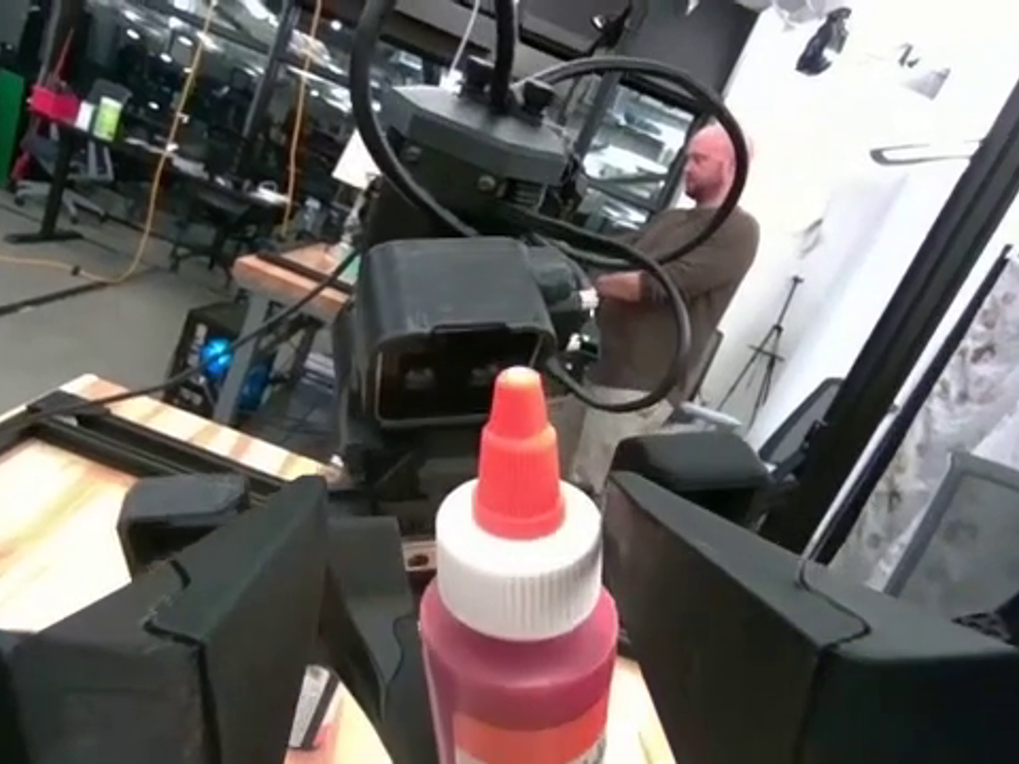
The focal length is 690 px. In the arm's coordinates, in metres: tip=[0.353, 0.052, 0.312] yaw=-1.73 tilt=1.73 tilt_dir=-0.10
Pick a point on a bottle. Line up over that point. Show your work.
Bottle: at (516, 616)
Where the gripper would land: (471, 508)
Error right in the image ≈ 0.009 m
Error up in the image ≈ -0.012 m
Image right, in the arm's axes = (cos(yaw), sin(yaw)) = (cos(-1.73), sin(-1.73)) = (-0.159, -0.987)
Image up, in the arm's axes = (-sin(yaw), cos(yaw)) = (0.987, -0.159)
Move = error right × image right + error up × image up = 0.009 × (-0.159, -0.987) + (-0.012) × (0.987, -0.159) = (-0.013, -0.007) m
New position = tip + move = (0.353, 0.052) + (-0.013, -0.007) = (0.340, 0.045) m
Length of the move = √((-0.013)² + (-0.007)²) = 0.015 m
Already lined up (within 0.02 m)? 0.015 < 0.02, so yes
